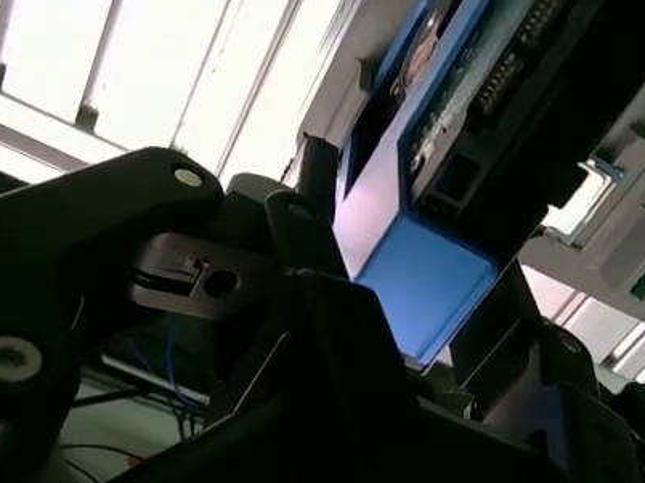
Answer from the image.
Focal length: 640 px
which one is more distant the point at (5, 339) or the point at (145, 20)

point at (145, 20)

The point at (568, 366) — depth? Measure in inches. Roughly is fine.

4

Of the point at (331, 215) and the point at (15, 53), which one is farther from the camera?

point at (15, 53)

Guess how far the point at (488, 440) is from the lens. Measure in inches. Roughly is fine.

3

